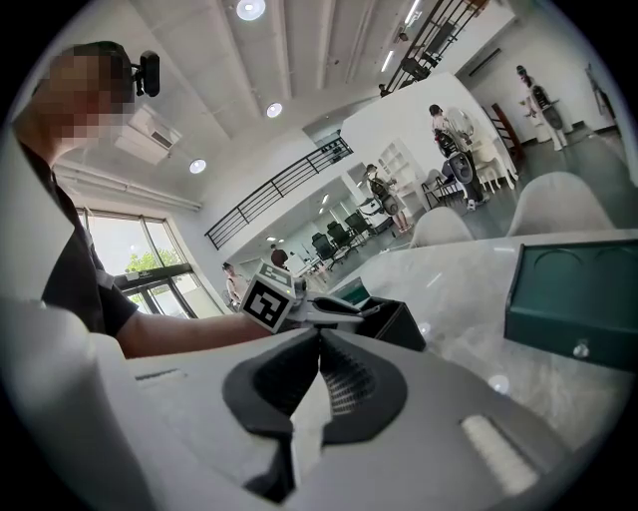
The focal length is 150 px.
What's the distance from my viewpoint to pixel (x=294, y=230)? Pixel (x=294, y=230) has a depth from the camera of 700.4 cm.
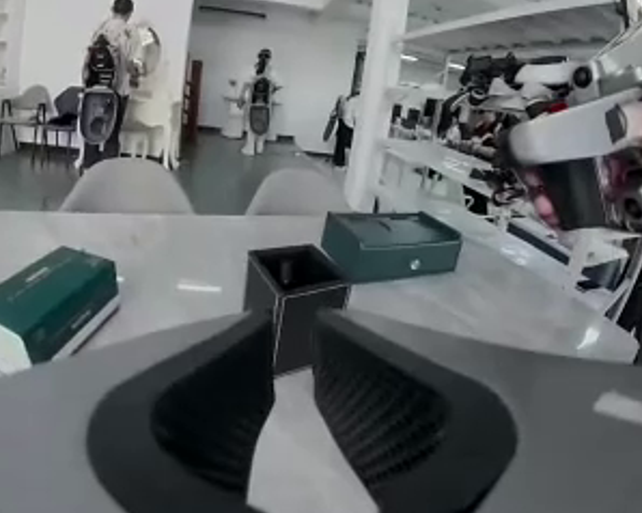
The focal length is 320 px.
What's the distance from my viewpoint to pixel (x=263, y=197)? Pixel (x=263, y=197) has a depth from the camera of 98.1 cm.
